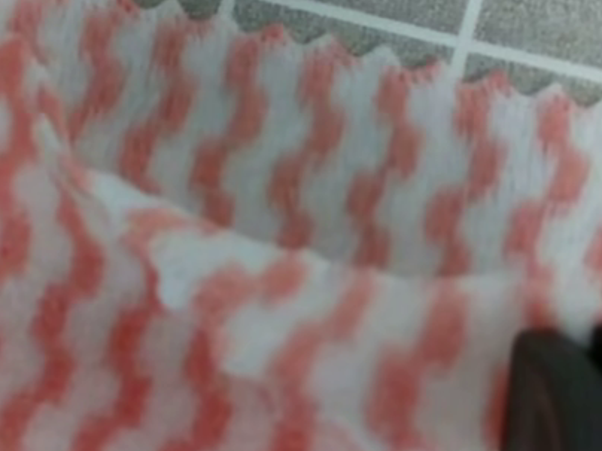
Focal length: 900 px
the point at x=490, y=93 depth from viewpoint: 178 mm
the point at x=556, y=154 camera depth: 176 mm
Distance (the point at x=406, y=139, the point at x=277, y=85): 27 mm
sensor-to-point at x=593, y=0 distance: 192 mm
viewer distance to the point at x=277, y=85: 176 mm
